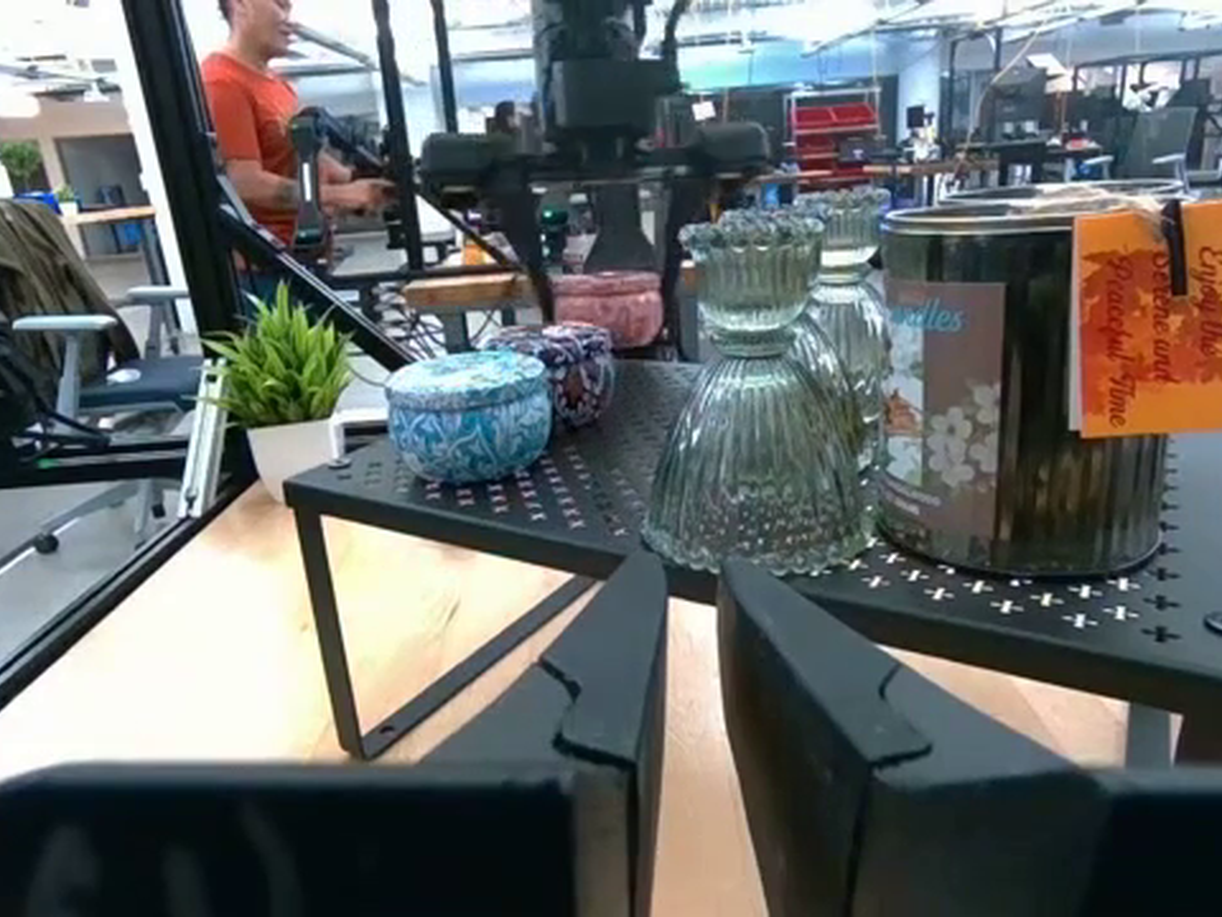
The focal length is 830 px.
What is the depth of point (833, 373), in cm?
24.4
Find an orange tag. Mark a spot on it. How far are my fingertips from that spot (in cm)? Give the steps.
Where the fingertips would meet: at (703, 602), depth ~ 10.9 cm
Orange tag: at (1164, 347), depth ~ 18.1 cm
Forward = object depth - fingertip depth = 18.1 - 10.9 = 7.2 cm
Right of the fingertips ~ 10.9 cm
Down from the fingertips ~ -4.4 cm
Distance = sqrt(forward**2 + right**2 + down**2) = sqrt(7.2**2 + 10.9**2 + (-4.4)**2) = 13.8 cm
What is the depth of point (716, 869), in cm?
31.3
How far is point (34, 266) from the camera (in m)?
2.576
